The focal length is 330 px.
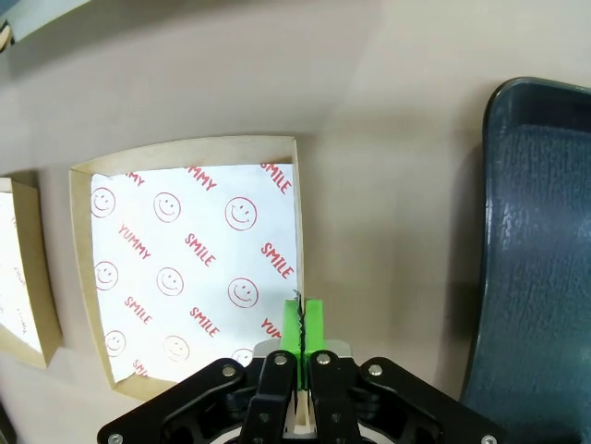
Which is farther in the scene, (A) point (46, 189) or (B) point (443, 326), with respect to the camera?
(A) point (46, 189)

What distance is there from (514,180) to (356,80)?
0.096 metres

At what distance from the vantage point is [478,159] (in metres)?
0.151

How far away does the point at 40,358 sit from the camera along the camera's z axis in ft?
0.659

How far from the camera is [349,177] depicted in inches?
6.41

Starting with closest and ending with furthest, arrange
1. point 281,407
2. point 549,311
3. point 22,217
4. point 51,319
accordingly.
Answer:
point 281,407 → point 549,311 → point 22,217 → point 51,319

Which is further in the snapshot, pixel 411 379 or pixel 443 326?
pixel 443 326

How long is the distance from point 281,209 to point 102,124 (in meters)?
0.129

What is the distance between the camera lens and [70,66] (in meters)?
0.179

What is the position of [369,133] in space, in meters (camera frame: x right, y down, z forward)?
(0.036, -0.047, 0.158)

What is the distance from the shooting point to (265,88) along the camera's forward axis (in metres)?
0.163

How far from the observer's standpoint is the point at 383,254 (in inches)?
6.52

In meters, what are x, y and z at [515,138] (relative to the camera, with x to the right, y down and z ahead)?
(0.114, -0.047, 0.143)

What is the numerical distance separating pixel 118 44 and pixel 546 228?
277 mm

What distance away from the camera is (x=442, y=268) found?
16.2 cm

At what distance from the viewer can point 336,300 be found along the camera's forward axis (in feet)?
0.566

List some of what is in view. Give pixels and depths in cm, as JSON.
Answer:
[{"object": "empty box", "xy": [184, 277], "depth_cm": 18.0}]

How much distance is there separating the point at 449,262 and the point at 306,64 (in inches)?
4.94
